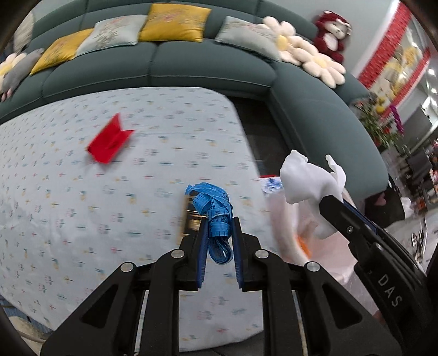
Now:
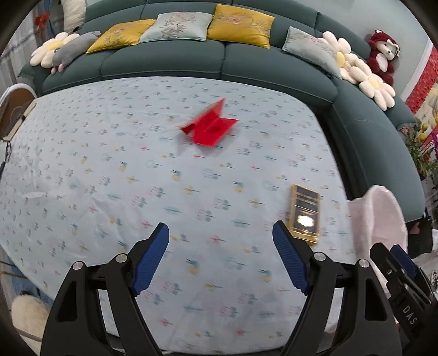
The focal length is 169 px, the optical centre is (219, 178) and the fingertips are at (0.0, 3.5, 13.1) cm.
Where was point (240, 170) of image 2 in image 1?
[134, 181]
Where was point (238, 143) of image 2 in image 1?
[134, 154]
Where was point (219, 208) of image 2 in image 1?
[115, 221]
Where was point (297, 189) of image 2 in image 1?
[189, 192]
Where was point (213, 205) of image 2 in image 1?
[110, 219]
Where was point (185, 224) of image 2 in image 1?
[89, 238]
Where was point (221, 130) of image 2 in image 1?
[118, 144]
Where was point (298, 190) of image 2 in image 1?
[190, 193]
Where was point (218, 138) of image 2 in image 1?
[114, 152]
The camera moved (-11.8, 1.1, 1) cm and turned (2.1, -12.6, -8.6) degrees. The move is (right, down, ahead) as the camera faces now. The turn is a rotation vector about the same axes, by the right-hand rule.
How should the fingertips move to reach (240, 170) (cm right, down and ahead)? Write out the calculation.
Same point in image 1: (134, 181)
Lens distortion: too large to triangulate
Depth: about 27.3 cm
Right of the camera = (x - centre x) * depth / focal length = (240 - 219) * 27.3 / 169 = 3.4 cm
Down from the camera = (y - centre y) * depth / focal length = (170 - 178) * 27.3 / 169 = -1.3 cm
From the fingertips = (right, down, depth) - fingertips = (3.4, -1.3, 27.3) - (0.0, 3.5, 13.1) = (3.4, -4.8, 14.2) cm
Between the fingers? no
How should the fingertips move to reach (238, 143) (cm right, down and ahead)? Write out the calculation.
Same point in image 1: (134, 154)
Lens distortion: too large to triangulate
Depth: about 30.3 cm
Right of the camera = (x - centre x) * depth / focal length = (238 - 219) * 30.3 / 169 = 3.4 cm
Down from the camera = (y - centre y) * depth / focal length = (143 - 178) * 30.3 / 169 = -6.3 cm
From the fingertips = (right, down, depth) - fingertips = (3.4, -6.3, 30.3) - (0.0, 3.5, 13.1) = (3.4, -9.8, 17.2) cm
Between the fingers? no
